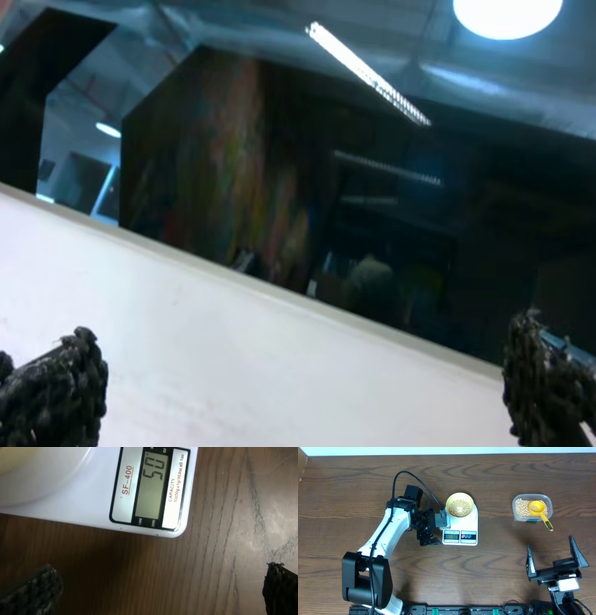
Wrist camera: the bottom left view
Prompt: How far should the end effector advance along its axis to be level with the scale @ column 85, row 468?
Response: 8.5 centimetres.

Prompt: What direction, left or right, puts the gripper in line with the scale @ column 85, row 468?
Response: Left.

